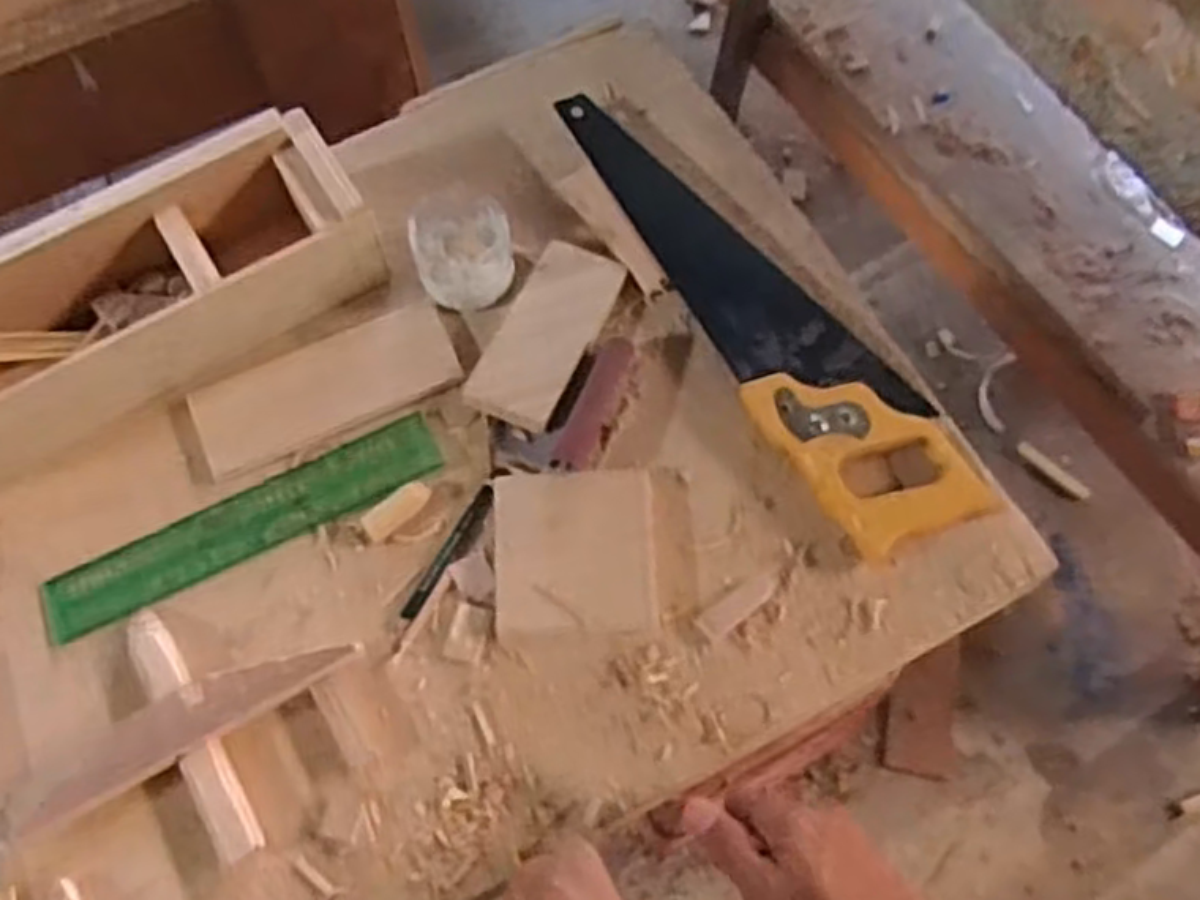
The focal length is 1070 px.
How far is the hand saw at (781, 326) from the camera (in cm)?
72.9
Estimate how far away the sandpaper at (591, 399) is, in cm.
68.7
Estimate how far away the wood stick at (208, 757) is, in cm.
60.0
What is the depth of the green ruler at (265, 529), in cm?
66.5
